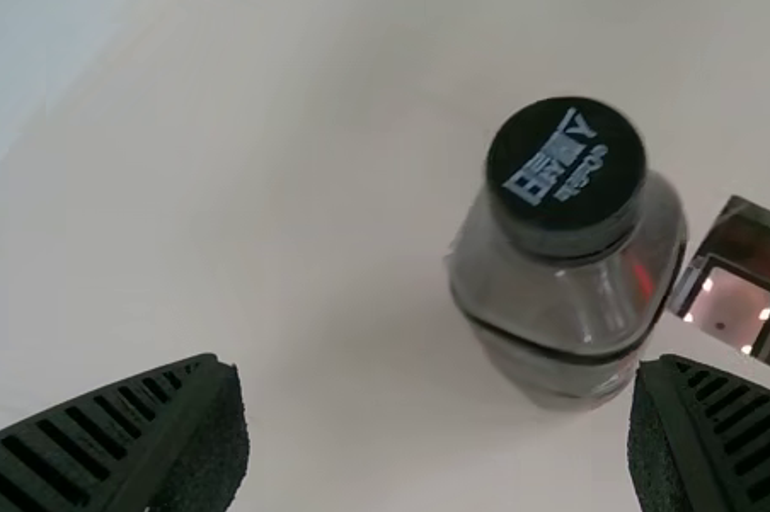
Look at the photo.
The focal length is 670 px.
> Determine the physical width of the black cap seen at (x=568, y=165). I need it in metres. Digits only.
0.036
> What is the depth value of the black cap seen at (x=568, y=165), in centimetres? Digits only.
15.4
